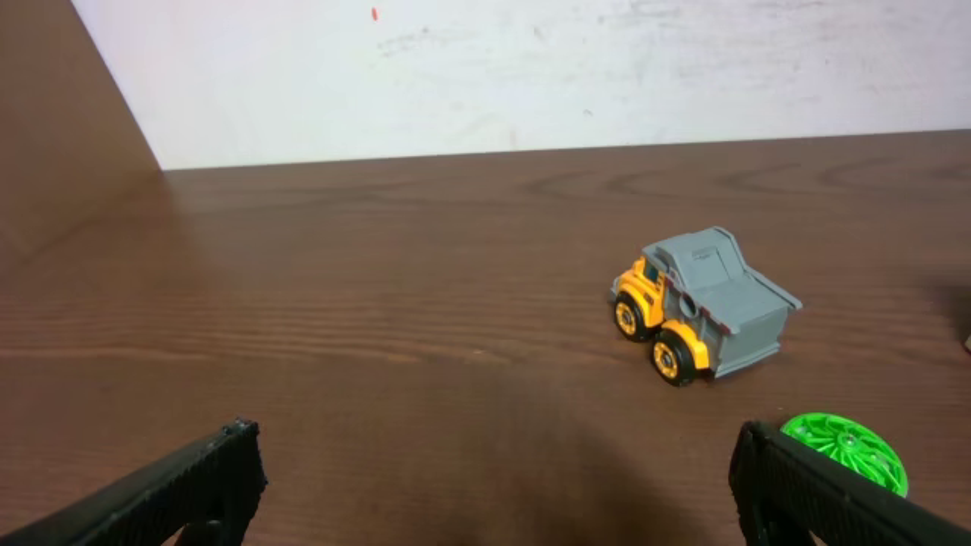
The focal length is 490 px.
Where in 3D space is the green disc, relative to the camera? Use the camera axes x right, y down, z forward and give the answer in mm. (167, 78, 232)
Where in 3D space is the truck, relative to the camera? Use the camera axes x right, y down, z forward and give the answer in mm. (114, 17, 266)
